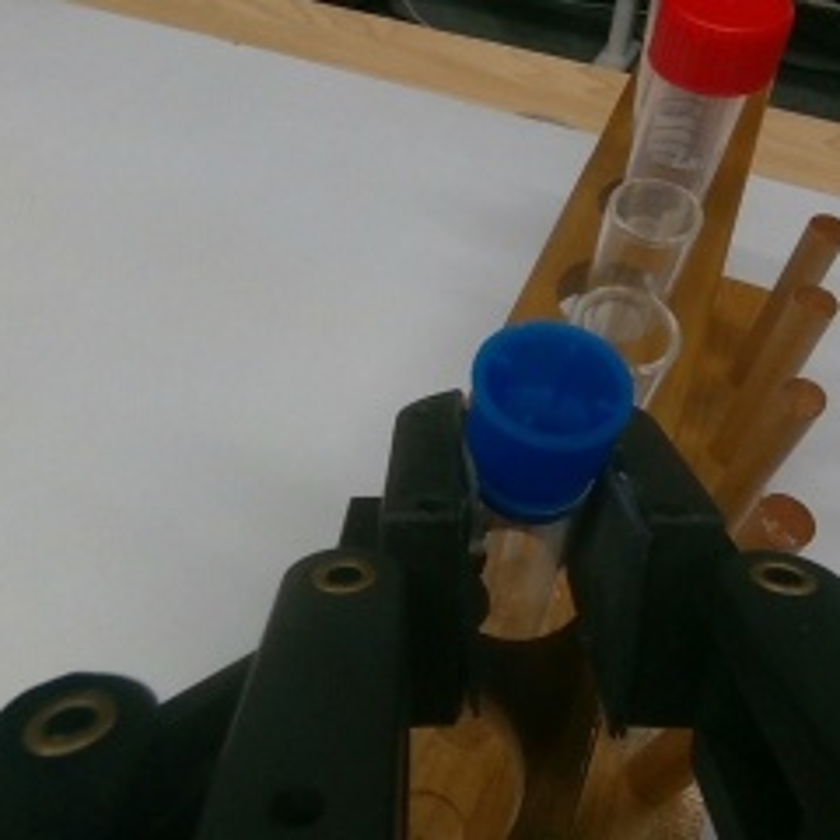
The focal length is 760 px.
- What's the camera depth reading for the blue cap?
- ~8.5 cm
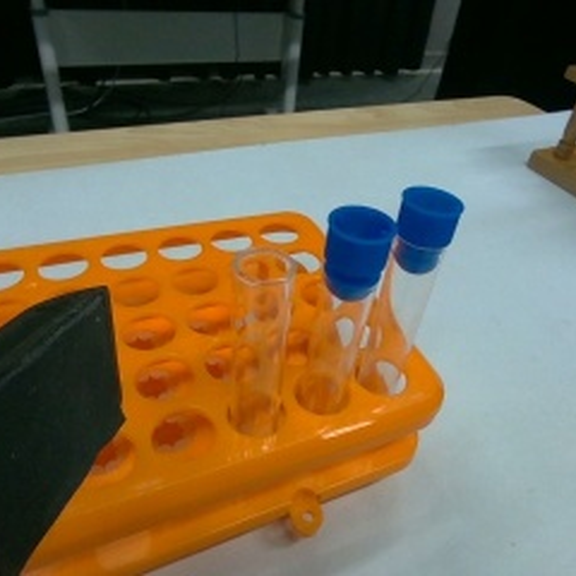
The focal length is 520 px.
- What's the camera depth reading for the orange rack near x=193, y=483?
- ~14.3 cm
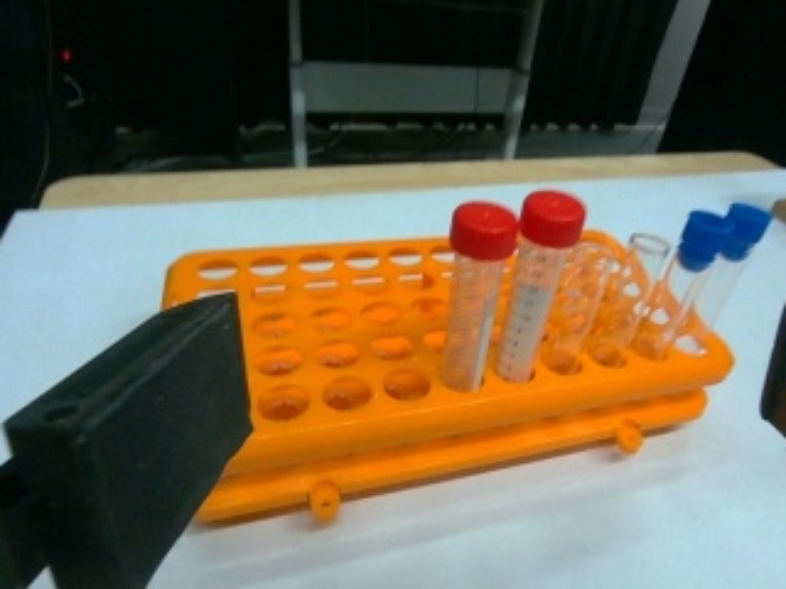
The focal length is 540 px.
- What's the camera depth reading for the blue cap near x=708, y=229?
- ~19.5 cm
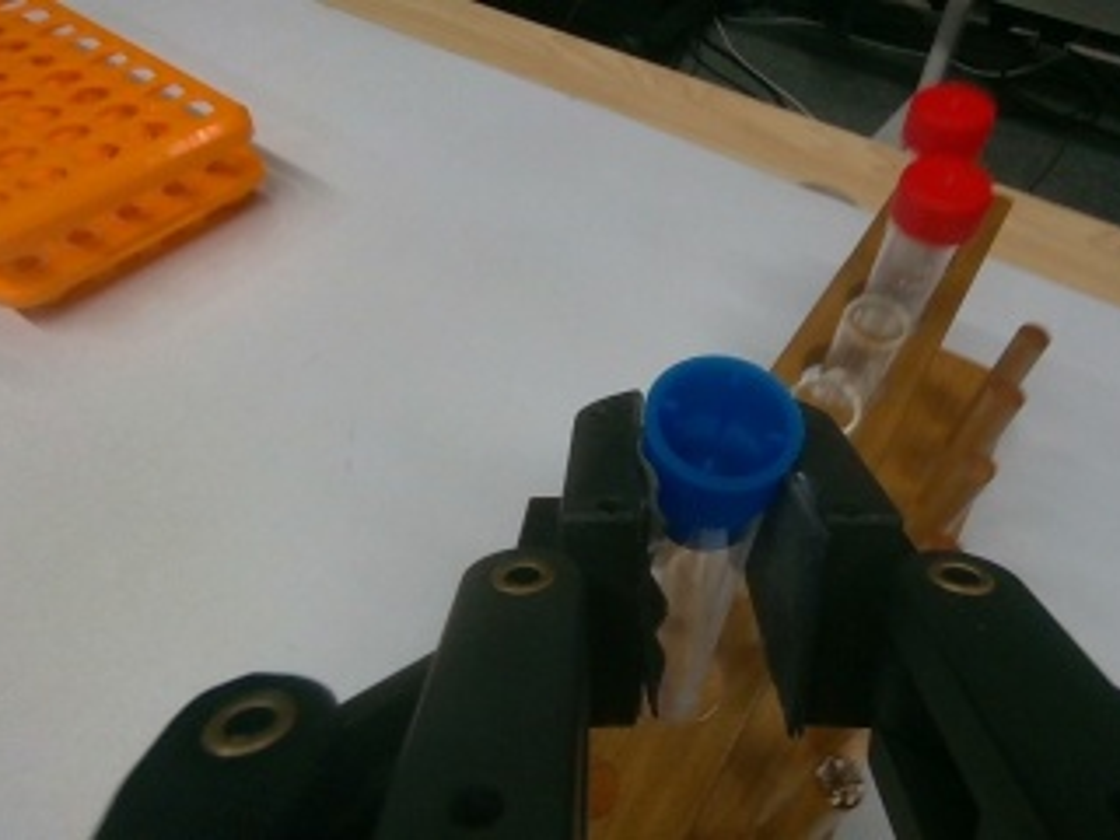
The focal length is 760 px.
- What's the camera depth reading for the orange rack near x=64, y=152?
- ~30.8 cm
